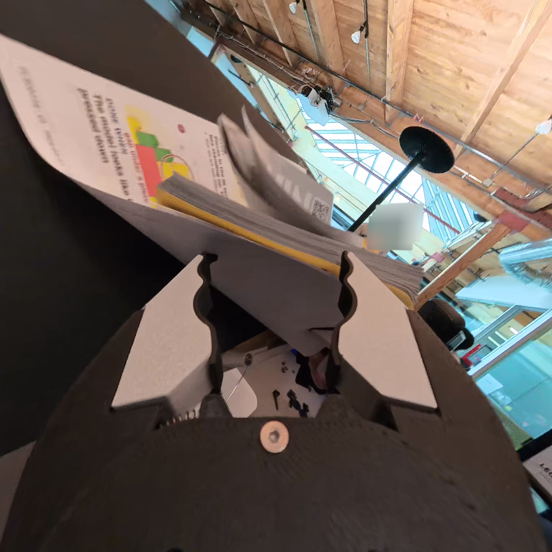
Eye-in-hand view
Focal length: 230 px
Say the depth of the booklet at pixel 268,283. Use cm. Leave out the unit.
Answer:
17.4
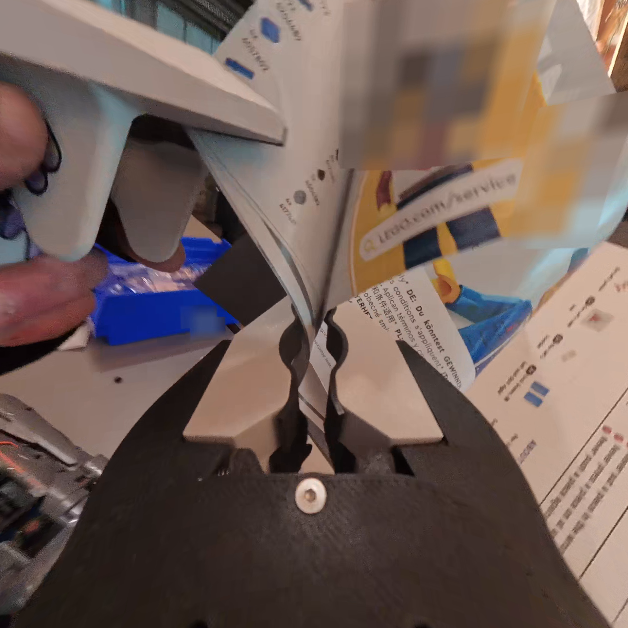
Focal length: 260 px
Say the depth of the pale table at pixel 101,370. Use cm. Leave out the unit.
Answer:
37.3
